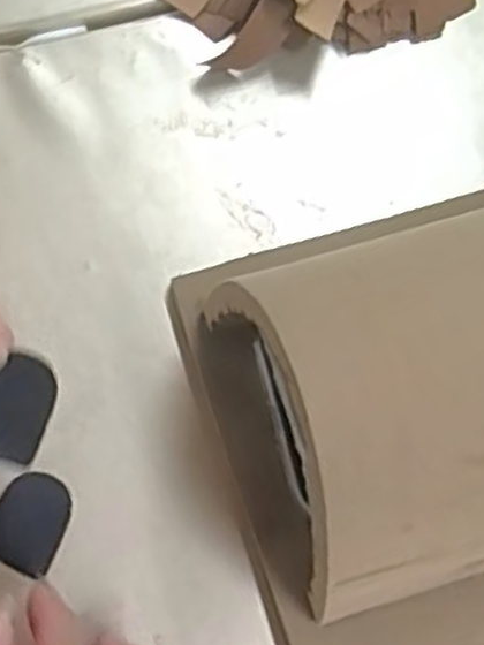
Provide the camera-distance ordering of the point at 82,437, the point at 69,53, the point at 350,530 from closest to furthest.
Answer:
1. the point at 350,530
2. the point at 82,437
3. the point at 69,53

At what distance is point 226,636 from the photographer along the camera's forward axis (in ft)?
1.023

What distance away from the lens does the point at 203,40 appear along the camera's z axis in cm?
37.6

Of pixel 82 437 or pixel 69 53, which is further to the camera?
pixel 69 53

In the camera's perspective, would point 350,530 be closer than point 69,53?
Yes

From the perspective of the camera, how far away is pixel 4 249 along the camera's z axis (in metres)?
0.345

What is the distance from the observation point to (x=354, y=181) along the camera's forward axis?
366mm

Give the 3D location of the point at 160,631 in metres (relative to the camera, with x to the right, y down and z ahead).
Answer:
(-0.030, 0.109, 0.310)

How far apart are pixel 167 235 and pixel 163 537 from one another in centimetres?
12.0

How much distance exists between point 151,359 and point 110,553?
0.241 ft

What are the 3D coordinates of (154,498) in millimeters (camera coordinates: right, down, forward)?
(-33, 65, 322)

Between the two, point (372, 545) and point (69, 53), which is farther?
point (69, 53)

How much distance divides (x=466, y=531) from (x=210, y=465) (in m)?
0.104

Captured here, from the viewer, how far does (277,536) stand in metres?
0.316

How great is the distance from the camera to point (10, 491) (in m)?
0.317

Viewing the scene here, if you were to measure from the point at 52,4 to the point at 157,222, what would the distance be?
0.126 meters

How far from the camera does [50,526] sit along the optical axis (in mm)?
314

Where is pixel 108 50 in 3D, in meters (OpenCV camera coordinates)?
(-0.061, -0.125, 0.372)

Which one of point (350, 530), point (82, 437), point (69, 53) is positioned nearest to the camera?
point (350, 530)

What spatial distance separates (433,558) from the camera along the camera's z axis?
0.261 meters

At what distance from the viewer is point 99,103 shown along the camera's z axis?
0.362 meters

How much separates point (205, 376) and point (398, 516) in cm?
11.0

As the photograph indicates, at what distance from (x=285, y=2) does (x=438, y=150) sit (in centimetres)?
9.3
